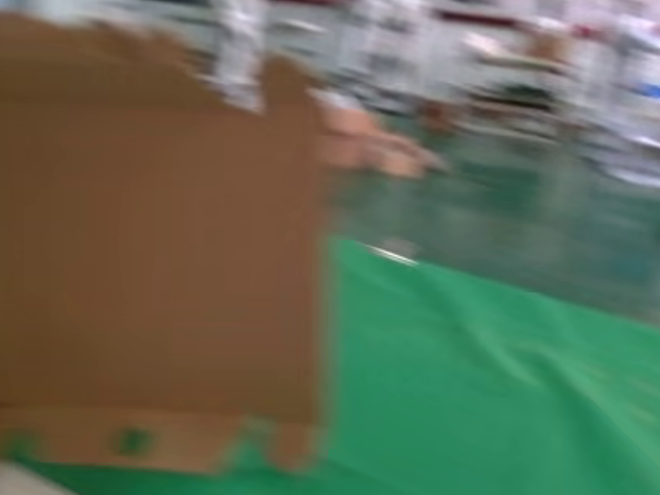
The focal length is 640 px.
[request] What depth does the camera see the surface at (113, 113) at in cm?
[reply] Roughly 38.2 cm
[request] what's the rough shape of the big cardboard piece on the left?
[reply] Roughly square, with uneven edges
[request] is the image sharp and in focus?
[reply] No, it's quite blurry.
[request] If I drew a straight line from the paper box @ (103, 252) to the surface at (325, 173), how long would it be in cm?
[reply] Roughly 15.6 cm
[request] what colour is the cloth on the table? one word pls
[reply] Green
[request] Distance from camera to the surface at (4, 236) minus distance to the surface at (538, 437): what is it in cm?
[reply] Roughly -8.7 cm
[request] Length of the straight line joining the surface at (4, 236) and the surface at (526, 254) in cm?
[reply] Roughly 263.3 cm
